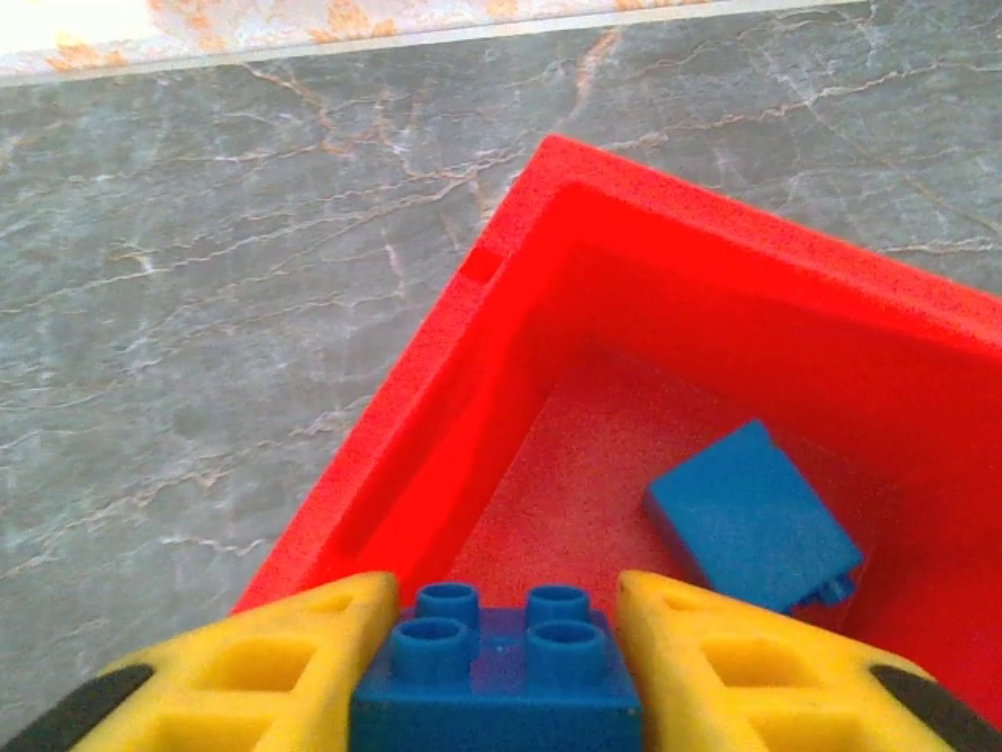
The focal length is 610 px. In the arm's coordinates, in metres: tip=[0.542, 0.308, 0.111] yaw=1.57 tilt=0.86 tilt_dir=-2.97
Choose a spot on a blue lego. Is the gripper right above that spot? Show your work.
Blue lego: at (498, 674)
Spot straight below the gripper: (509, 601)
Gap right in the image ≈ 0.002 m
Gap up in the image ≈ -0.008 m
Image right, in the arm's axes = (cos(yaw), sin(yaw)) = (cos(1.57), sin(1.57)) = (0.001, 1.000)
Image up, in the arm's axes = (-sin(yaw), cos(yaw)) = (-1.000, 0.001)
Move = gap right · image right + gap up · image up = 0.002 · (0.001, 1.000) + (-0.008) · (-1.000, 0.001) = (0.008, 0.002) m
Target = tip + move = (0.542, 0.308) + (0.008, 0.002) = (0.550, 0.310) m
Length of the move = √(0.008² + 0.002²) = 0.008 m
Lined up (within 0.02 m)? 0.008 < 0.02, so yes
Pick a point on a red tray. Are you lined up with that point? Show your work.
Red tray: at (439, 439)
Spot straight below the gripper: (509, 601)
Gap right in the image ≈ -0.020 m
Gap up in the image ≈ 0.033 m
Image right, in the arm's axes = (cos(yaw), sin(yaw)) = (cos(1.57), sin(1.57)) = (0.001, 1.000)
Image up, in the arm's axes = (-sin(yaw), cos(yaw)) = (-1.000, 0.001)
Move = gap right · image right + gap up · image up = -0.020 · (0.001, 1.000) + 0.033 · (-1.000, 0.001) = (-0.033, -0.020) m
Target = tip + move = (0.542, 0.308) + (-0.033, -0.020) = (0.509, 0.288) m
Length of the move = √((-0.033)² + (-0.020)²) = 0.039 m
Lined up (within 0.02 m)? 0.039 ≥ 0.02, so no
